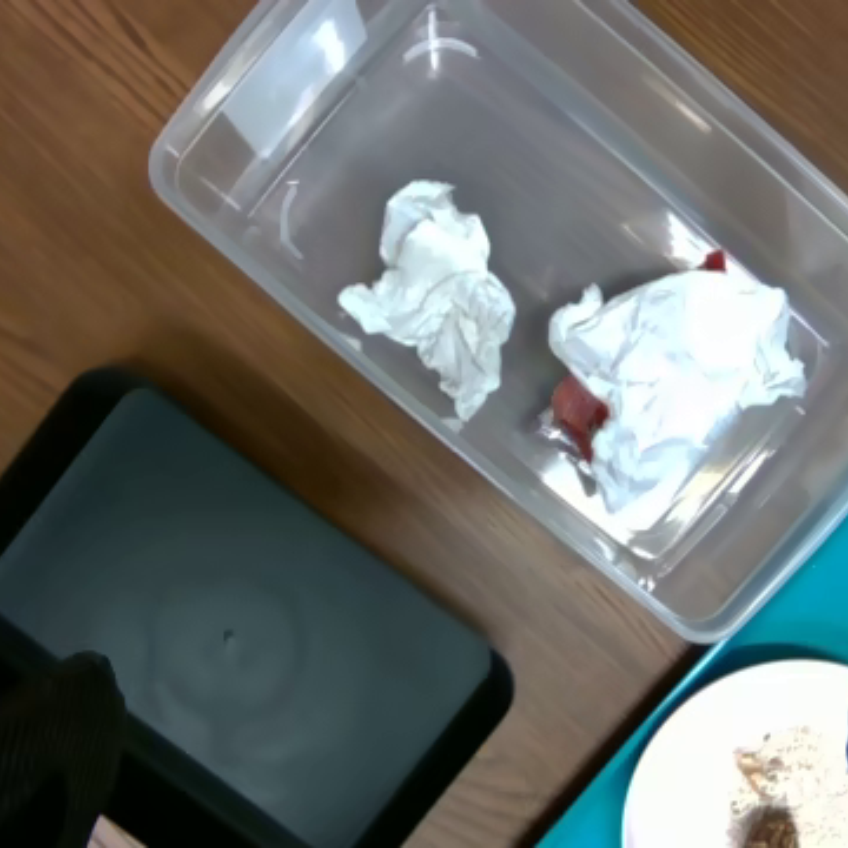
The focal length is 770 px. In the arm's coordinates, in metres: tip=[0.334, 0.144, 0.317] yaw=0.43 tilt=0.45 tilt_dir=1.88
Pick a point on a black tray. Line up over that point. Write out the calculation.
Black tray: pixel (206, 625)
Spot straight below the gripper: (454, 481)
Gap right in the image ≈ -0.133 m
Gap up in the image ≈ -0.079 m
Image right, in the arm's axes = (cos(yaw), sin(yaw)) = (cos(0.43), sin(0.43)) = (0.909, 0.417)
Image up, in the arm's axes = (-sin(yaw), cos(yaw)) = (-0.417, 0.909)
Move = gap right × image right + gap up × image up = -0.133 × (0.909, 0.417) + (-0.079) × (-0.417, 0.909) = (-0.088, -0.127) m
New position = tip + move = (0.334, 0.144) + (-0.088, -0.127) = (0.246, 0.017) m
Length of the move = √((-0.088)² + (-0.127)²) = 0.155 m
Lined up already (within 0.02 m)? 0.155 ≥ 0.02, so no
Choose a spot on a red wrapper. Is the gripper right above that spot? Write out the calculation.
Red wrapper: pixel (578, 415)
Spot straight below the gripper: (454, 481)
Gap right in the image ≈ 0.061 m
Gap up in the image ≈ 0.036 m
Image right, in the arm's axes = (cos(yaw), sin(yaw)) = (cos(0.43), sin(0.43)) = (0.909, 0.417)
Image up, in the arm's axes = (-sin(yaw), cos(yaw)) = (-0.417, 0.909)
Move = gap right × image right + gap up × image up = 0.061 × (0.909, 0.417) + 0.036 × (-0.417, 0.909) = (0.040, 0.058) m
New position = tip + move = (0.334, 0.144) + (0.040, 0.058) = (0.374, 0.202) m
Length of the move = √(0.040² + 0.058²) = 0.070 m
Lined up (within 0.02 m)? 0.070 ≥ 0.02, so no
